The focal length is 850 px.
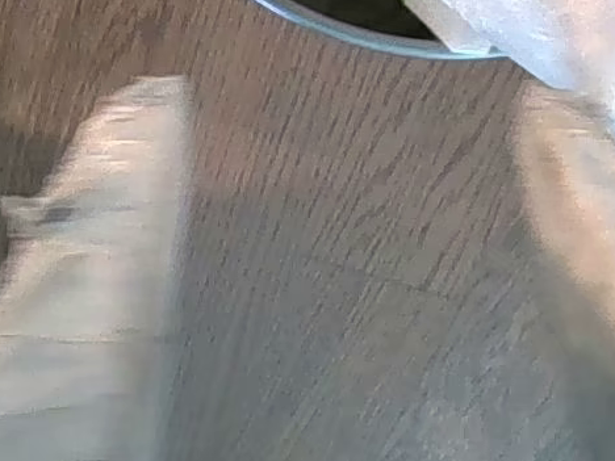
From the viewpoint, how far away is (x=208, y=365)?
0.70 m

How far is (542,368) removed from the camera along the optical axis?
0.72 m

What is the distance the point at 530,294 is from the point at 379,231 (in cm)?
13.8

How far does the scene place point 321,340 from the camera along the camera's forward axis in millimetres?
691

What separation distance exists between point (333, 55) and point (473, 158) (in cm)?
13.1

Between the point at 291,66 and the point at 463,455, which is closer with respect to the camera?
the point at 291,66

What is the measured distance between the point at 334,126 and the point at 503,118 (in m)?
0.12

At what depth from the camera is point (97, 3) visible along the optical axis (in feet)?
1.76

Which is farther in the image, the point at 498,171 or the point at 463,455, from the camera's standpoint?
the point at 463,455

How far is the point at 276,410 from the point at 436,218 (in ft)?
0.72

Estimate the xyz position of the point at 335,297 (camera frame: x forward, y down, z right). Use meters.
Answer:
(0.670, 0.052, 0.020)

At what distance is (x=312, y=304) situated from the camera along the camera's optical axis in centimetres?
67.1

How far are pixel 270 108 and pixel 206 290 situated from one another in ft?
0.53

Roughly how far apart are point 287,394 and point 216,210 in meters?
0.18

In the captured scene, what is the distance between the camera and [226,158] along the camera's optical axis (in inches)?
23.64

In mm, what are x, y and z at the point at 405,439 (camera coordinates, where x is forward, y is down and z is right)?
(753, 180, 83)

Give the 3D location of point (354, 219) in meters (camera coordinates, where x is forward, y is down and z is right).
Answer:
(0.634, -0.008, 0.033)

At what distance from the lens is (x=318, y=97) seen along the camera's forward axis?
0.58m

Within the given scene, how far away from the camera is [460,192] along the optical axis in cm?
62.6

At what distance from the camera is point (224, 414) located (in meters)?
0.73
